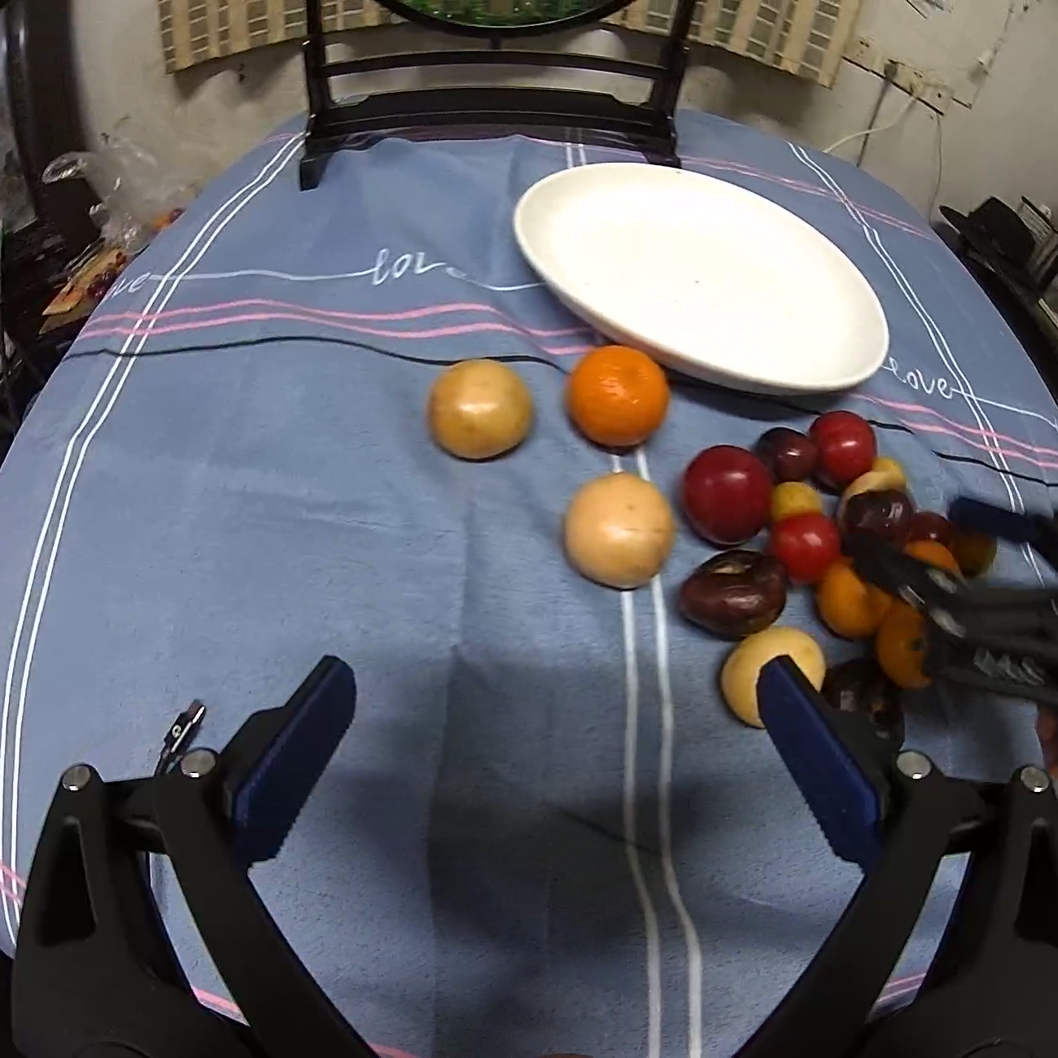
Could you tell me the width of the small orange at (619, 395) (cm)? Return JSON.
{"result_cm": 4.4}
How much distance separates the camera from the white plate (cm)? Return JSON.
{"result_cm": 30.1}
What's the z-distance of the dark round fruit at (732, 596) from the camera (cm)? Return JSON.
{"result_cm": 17.0}
